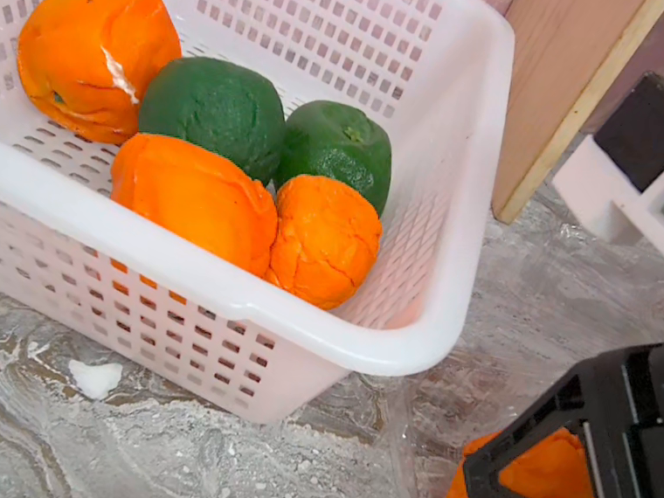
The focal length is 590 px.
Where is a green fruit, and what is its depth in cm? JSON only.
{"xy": [208, 103], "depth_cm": 26.8}
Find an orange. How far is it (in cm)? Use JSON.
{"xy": [97, 38], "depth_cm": 27.7}
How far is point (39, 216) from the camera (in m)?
0.163
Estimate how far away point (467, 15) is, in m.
0.401
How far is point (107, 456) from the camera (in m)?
0.229
